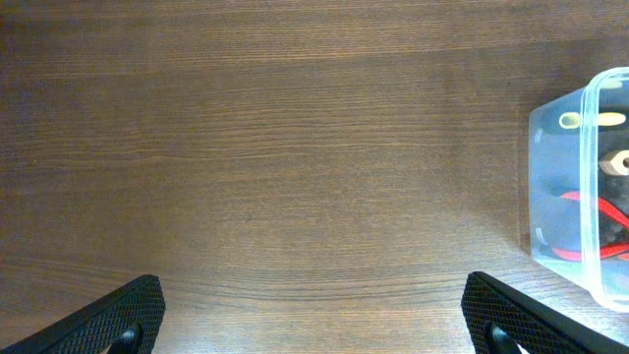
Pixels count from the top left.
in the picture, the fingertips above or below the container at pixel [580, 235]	Below.
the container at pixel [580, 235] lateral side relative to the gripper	Right.
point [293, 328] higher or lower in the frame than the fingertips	Lower.
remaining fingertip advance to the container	139 millimeters.
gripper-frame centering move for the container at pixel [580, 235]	Right 215 millimeters; down 83 millimeters.
